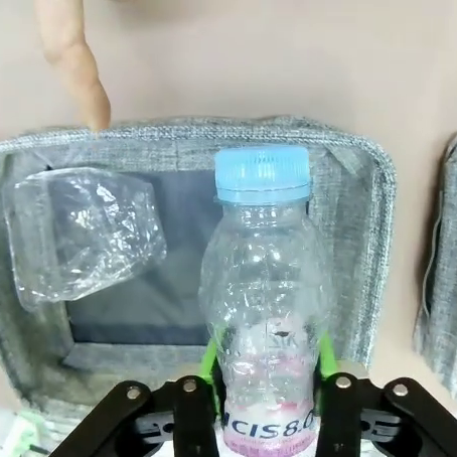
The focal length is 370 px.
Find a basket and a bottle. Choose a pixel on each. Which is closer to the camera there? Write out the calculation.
Basket: pixel (355, 201), depth ≈ 24.8 cm
Bottle: pixel (265, 303), depth ≈ 10.5 cm
Depths: 10.5 < 24.8
Answer: bottle
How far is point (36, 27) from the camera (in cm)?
22.4
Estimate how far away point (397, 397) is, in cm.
9.7
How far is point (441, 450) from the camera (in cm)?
7.6
